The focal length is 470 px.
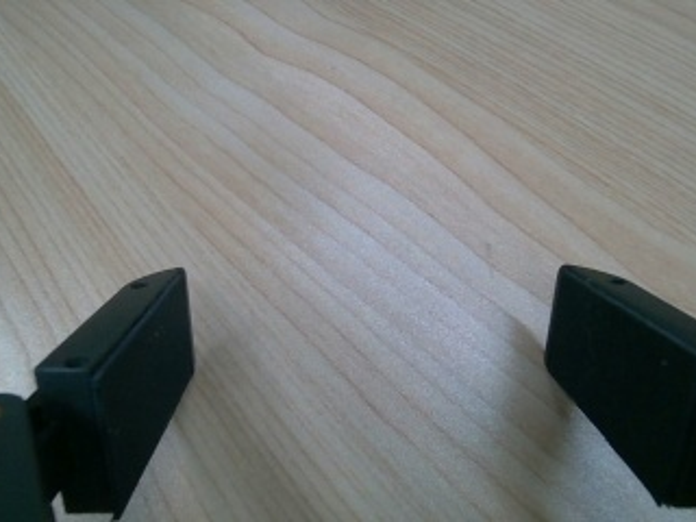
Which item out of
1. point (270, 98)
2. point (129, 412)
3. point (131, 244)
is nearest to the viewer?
point (129, 412)

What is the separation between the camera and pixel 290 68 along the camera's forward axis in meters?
0.15

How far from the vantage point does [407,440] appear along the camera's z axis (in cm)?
9.5

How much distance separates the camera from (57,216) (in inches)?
4.64

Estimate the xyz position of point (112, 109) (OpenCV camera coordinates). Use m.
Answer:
(-0.070, -0.045, 0.137)

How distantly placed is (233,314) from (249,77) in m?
0.08

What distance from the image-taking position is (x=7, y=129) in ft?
0.43

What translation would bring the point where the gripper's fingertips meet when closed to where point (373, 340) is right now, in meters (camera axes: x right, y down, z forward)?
(0.002, 0.011, -0.008)

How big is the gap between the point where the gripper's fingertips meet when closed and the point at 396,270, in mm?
9

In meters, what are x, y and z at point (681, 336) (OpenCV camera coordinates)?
(0.044, 0.010, 0.064)

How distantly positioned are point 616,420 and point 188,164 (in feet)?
0.37

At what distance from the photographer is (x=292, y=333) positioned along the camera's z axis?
10.5 cm

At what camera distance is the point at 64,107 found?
0.14 m

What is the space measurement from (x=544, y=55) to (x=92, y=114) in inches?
5.59

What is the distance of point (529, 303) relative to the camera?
11.1 centimetres

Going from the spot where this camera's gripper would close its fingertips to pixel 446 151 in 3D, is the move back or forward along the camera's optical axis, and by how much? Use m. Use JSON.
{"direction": "forward", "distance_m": 0.021}

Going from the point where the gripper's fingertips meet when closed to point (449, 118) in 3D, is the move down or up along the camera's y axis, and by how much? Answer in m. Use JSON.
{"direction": "up", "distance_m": 0.048}

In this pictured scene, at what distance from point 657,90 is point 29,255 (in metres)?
0.18

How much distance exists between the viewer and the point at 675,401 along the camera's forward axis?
64 millimetres

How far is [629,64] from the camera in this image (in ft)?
0.50

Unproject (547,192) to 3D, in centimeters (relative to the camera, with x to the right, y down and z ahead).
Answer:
(5.2, -1.8, 12.7)

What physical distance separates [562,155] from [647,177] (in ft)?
0.07

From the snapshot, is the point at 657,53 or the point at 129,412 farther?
the point at 657,53

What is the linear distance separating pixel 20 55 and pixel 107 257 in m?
0.09

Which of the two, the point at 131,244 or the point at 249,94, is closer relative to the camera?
the point at 131,244

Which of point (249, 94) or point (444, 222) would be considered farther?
point (249, 94)

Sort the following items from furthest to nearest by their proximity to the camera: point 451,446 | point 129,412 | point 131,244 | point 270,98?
point 270,98
point 131,244
point 451,446
point 129,412
